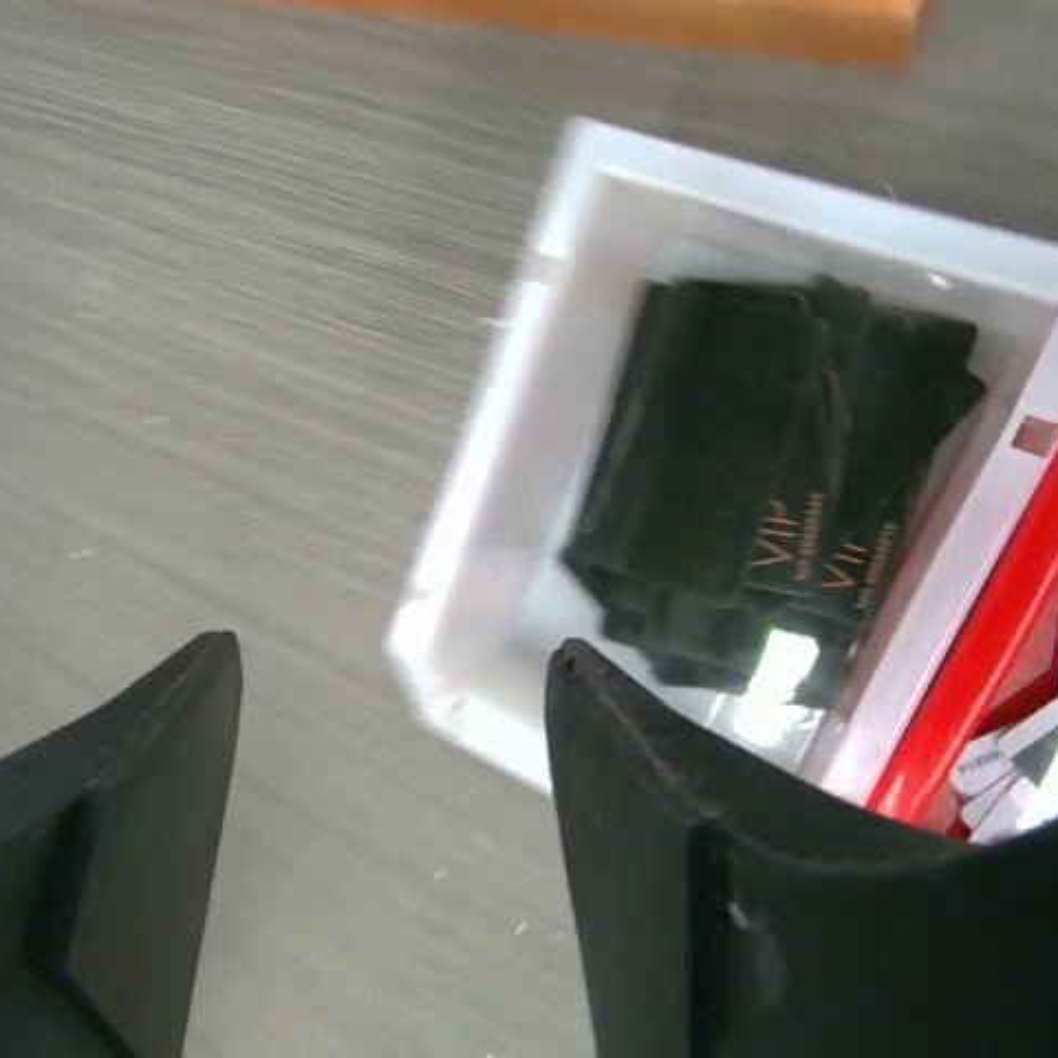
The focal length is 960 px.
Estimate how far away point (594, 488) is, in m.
0.29
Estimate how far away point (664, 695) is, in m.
0.30
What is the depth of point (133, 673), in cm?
41.1
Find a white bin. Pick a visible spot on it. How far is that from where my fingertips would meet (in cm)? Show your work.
Where the fingertips would meet: at (385, 657), depth ≈ 14.9 cm
White bin: at (660, 210), depth ≈ 23.4 cm
Ahead = object depth − fingertip depth = 23.4 − 14.9 = 8.5 cm
Right of the fingertips ≈ 6.6 cm
Down from the fingertips ≈ -9.9 cm
Straight-line distance = √(ahead² + right² + down²) = √(8.5² + 6.6² + (-9.9)²) = 14.6 cm
